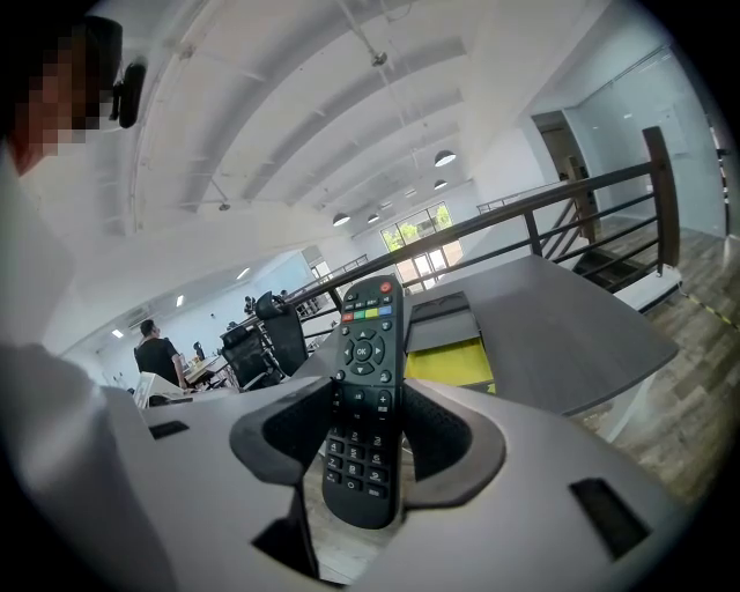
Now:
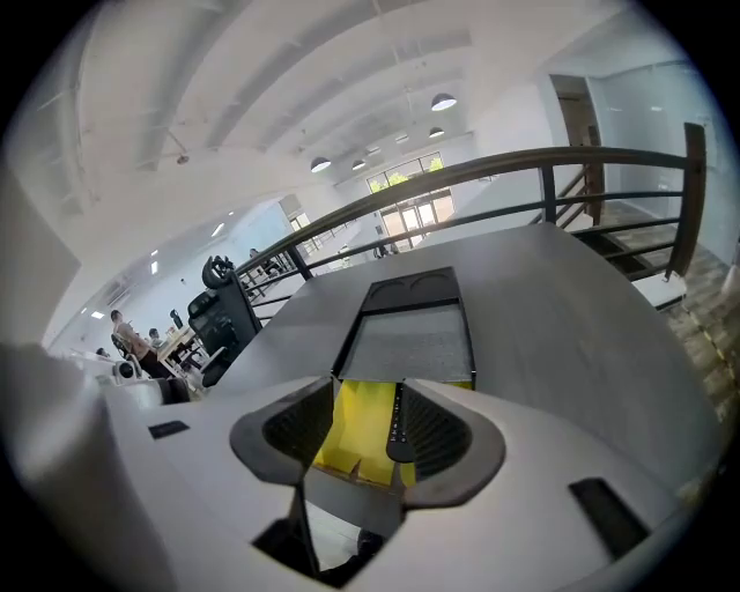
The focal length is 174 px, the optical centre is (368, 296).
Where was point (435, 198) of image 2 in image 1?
[444, 243]
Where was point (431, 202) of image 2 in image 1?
[441, 248]
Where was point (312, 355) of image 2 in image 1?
hidden
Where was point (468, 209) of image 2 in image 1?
[474, 253]
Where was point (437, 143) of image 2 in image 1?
[442, 194]
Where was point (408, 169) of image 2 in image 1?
[417, 219]
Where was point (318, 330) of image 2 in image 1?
hidden
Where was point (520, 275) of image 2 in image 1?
[509, 292]
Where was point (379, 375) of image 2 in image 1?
[432, 344]
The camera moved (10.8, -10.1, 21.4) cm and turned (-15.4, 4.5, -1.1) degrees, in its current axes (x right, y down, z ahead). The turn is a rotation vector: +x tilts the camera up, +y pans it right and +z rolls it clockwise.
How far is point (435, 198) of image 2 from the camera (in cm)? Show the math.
Match in image 1: (444, 243)
Lens distortion: too large to triangulate
Depth ≈ 531.5 cm
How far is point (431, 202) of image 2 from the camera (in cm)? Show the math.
Match in image 1: (441, 248)
Lens distortion: too large to triangulate
Depth ≈ 543.5 cm
